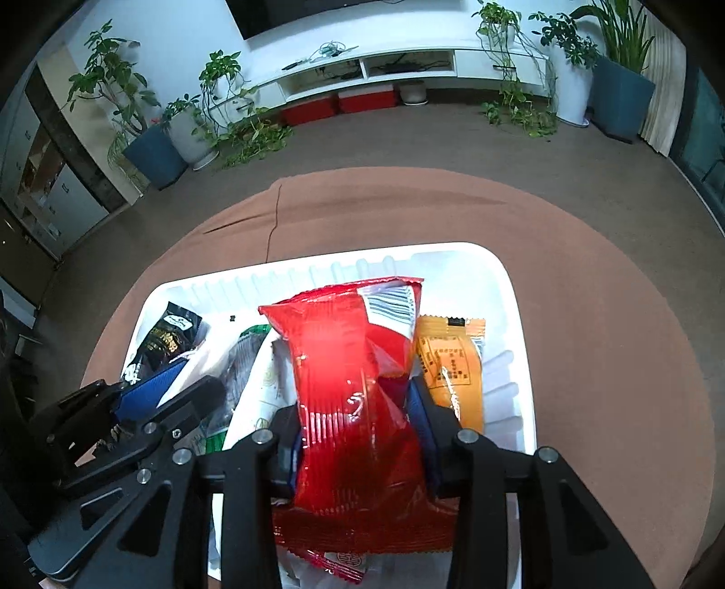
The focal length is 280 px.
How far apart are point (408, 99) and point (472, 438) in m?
1.852

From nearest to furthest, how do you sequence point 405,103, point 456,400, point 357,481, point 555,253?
point 357,481
point 456,400
point 555,253
point 405,103

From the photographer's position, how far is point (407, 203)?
0.722 feet

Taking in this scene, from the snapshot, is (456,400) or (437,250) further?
(437,250)

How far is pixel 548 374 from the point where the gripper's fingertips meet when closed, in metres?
0.105

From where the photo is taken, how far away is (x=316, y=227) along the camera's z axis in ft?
0.751

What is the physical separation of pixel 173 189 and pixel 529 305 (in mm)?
2334

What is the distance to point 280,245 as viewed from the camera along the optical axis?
0.227 m

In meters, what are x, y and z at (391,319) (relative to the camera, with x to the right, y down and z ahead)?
(0.010, 0.002, 0.104)

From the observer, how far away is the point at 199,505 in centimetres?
5.2

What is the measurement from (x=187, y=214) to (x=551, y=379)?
1.741 metres

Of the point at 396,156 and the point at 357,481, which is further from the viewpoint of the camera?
the point at 396,156

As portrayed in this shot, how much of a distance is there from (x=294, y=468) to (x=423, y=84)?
191.0 centimetres

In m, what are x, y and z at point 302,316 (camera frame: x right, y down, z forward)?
(-0.022, 0.001, 0.100)

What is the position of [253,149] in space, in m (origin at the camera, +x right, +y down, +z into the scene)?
(-0.682, -1.015, 1.415)

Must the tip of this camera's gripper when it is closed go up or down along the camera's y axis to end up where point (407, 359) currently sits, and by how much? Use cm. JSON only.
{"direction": "up", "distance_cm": 2.0}

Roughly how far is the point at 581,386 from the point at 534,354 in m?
0.038

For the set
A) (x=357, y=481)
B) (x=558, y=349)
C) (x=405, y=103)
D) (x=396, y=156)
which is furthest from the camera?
(x=405, y=103)

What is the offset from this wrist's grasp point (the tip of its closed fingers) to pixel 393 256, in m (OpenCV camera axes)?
(0.016, -0.069, 0.028)

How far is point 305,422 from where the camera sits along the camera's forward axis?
8.0 centimetres

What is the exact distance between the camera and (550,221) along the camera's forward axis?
182 millimetres

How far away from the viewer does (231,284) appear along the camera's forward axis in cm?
18.3

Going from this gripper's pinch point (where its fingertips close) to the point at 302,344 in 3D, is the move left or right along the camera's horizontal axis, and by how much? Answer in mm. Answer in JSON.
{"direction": "left", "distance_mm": 22}

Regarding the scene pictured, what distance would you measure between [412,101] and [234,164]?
117.6 centimetres

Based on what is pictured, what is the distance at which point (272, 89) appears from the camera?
3.820 ft

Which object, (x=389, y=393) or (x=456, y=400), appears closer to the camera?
(x=389, y=393)

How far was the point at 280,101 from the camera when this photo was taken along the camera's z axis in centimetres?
124.1
